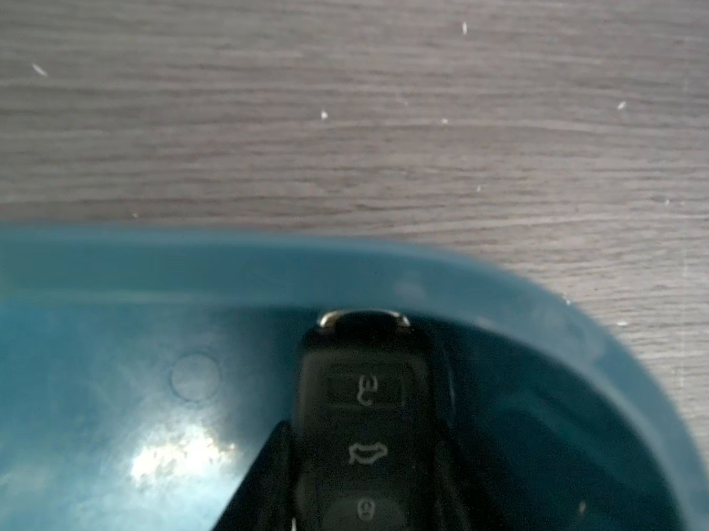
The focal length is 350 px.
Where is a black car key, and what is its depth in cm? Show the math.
Pixel: (363, 392)
Edge pixels: (293, 429), (431, 429)
Size in the image = 431 - 293 = 138 px
Real size ≈ 3.0 cm
Distance = focal length × real size / size in the image = 350 × 3.0 / 138 = 7.6 cm
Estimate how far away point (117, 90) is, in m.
0.084
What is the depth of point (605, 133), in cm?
10.3
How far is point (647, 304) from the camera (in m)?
0.113
